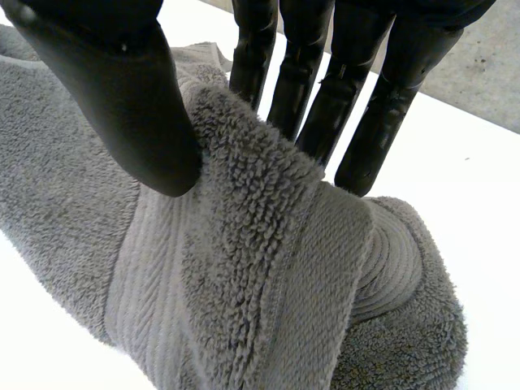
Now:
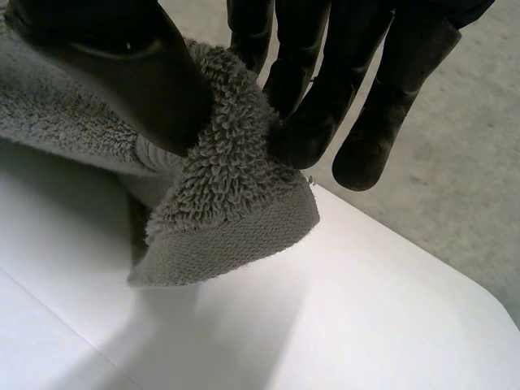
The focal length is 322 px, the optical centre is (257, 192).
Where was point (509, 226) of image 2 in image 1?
out of view
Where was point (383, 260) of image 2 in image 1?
out of view
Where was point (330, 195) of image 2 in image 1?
[503, 131]
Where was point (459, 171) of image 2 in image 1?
out of view
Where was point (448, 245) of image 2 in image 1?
out of view
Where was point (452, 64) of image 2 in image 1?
out of view
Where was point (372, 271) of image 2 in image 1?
out of view
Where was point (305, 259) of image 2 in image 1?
[488, 222]
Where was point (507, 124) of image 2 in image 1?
out of view
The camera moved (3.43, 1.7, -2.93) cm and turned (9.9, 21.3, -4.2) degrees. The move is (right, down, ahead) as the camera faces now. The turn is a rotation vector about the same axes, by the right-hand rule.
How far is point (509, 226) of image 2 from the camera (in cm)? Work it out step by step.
In image 1: out of view, so can't triangulate
Depth: about 55.8 cm
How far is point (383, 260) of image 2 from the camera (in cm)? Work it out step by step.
In image 1: out of view, so can't triangulate
Depth: about 47.1 cm
